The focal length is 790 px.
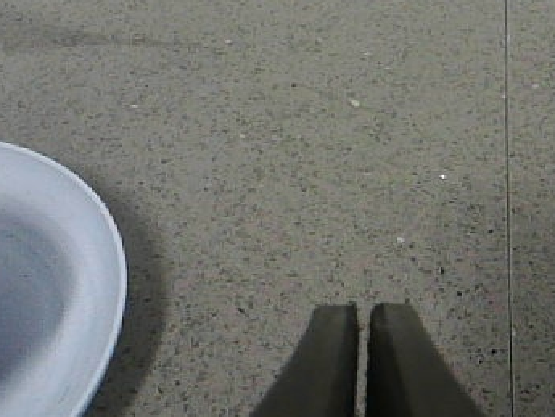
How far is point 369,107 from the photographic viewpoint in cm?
46.9

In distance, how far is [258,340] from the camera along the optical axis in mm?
354

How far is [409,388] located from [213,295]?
0.943 feet

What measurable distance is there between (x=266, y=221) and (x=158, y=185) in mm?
64

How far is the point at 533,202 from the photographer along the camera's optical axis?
0.406 metres

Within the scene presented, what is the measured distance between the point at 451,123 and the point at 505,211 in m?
0.076

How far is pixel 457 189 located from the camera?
41.5 centimetres

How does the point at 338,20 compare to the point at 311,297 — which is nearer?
the point at 311,297

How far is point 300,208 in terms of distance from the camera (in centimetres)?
41.0

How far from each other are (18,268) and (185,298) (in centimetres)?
7.8

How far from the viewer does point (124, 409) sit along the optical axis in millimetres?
334

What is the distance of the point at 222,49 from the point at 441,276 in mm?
228

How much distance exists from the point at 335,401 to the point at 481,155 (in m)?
0.366

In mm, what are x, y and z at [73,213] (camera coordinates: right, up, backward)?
(-94, -2, -386)

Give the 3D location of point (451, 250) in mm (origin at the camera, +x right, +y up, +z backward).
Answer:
(85, -21, -384)

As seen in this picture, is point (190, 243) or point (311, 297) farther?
point (190, 243)

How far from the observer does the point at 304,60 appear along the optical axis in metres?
0.506

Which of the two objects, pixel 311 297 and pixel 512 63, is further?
pixel 512 63

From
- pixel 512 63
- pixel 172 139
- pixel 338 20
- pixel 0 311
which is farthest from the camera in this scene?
pixel 338 20

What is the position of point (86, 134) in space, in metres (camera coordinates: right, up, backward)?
(-0.106, 0.042, -0.461)

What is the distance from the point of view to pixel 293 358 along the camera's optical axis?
99 millimetres

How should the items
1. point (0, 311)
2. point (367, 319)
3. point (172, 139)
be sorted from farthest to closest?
point (172, 139) > point (0, 311) > point (367, 319)

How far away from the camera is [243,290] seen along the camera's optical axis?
37.4 cm
